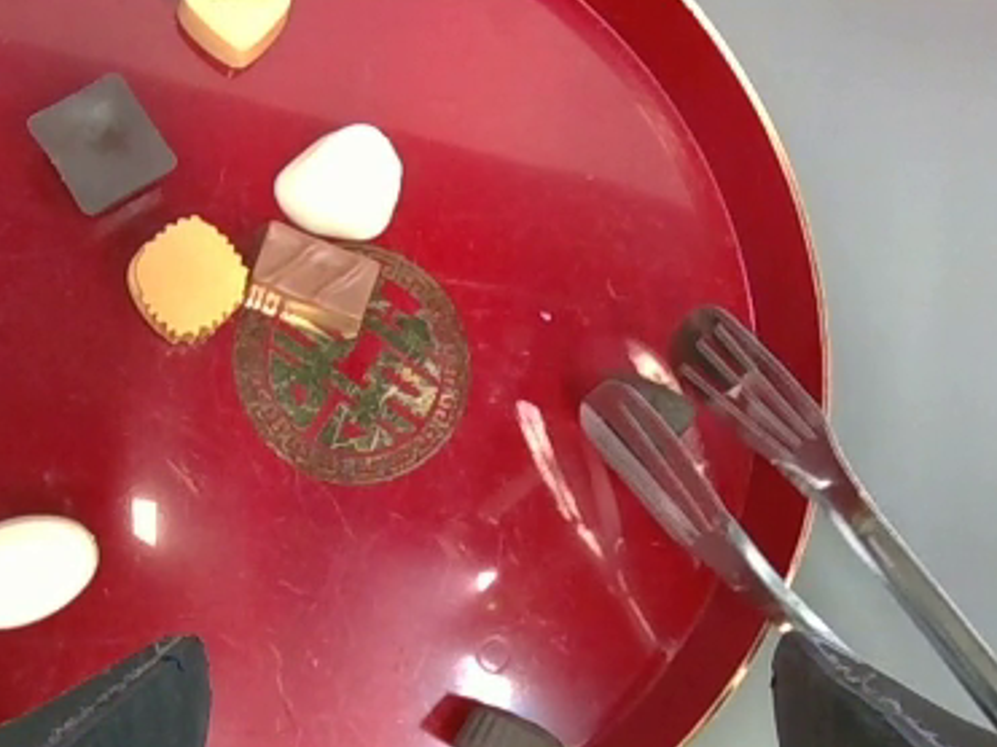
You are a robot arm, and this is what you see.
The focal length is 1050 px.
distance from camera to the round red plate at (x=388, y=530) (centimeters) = 30.9
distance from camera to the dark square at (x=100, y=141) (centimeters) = 26.1
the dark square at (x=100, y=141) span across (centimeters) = 2.6
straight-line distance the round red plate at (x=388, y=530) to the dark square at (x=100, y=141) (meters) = 0.128
